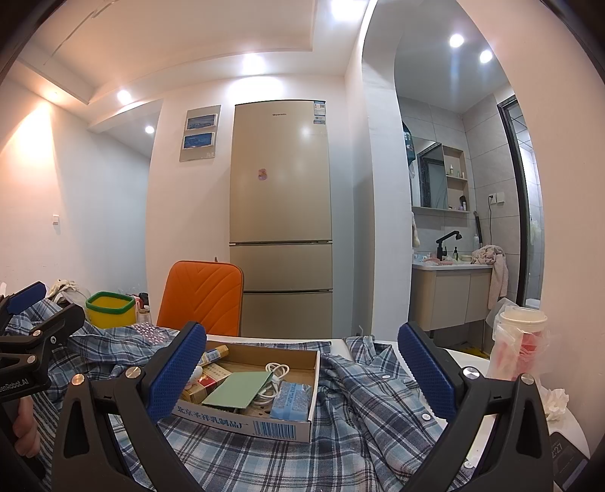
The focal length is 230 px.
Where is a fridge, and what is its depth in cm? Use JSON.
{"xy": [280, 212], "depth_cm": 114.5}
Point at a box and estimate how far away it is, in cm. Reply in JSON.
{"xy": [244, 357], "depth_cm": 39.7}
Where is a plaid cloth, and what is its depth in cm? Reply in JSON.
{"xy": [373, 436], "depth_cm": 19.6}
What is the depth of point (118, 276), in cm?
248.6
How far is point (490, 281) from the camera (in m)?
1.256
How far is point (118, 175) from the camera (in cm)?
236.0
